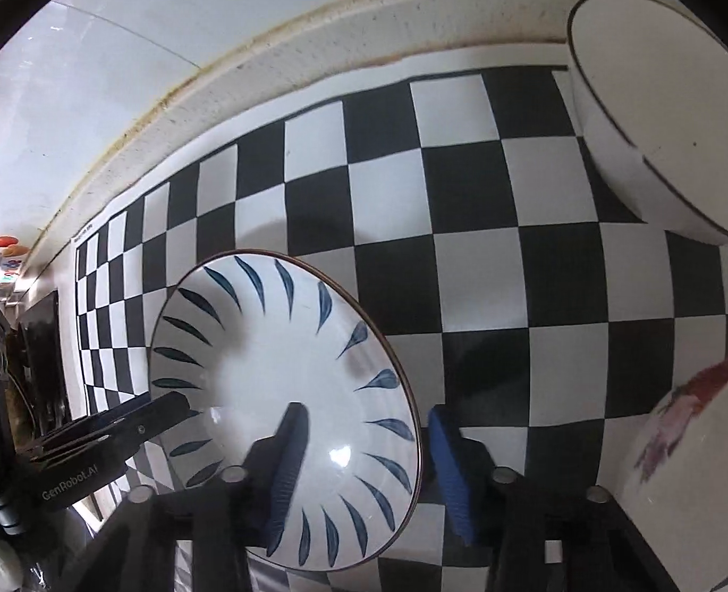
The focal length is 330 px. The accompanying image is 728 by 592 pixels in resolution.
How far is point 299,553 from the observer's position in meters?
0.142

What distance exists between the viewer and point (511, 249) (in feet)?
0.414

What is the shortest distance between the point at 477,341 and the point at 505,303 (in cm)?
1.9

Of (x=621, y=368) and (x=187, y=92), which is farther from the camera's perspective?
(x=187, y=92)

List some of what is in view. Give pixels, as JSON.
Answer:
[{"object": "flower-patterned white bowl", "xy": [715, 467]}, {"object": "white tiled wall", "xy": [77, 84]}, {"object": "white dark-rimmed bowl", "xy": [683, 137]}]

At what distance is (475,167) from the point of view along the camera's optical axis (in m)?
0.132

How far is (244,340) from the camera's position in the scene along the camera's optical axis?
0.574 ft

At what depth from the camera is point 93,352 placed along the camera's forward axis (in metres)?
0.270

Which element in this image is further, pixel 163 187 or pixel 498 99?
pixel 163 187

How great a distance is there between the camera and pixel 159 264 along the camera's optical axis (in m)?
0.212

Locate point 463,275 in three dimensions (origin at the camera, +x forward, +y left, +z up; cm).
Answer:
(13.4, -4.2, 0.9)

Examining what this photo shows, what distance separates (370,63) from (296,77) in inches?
1.68

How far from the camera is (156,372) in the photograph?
0.573 feet

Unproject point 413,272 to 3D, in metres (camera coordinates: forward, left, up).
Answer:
(0.142, -0.022, 0.011)

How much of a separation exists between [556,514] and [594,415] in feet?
0.244

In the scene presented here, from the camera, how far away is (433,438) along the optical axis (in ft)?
0.346

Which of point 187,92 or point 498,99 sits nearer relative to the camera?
point 498,99

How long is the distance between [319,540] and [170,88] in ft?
0.945
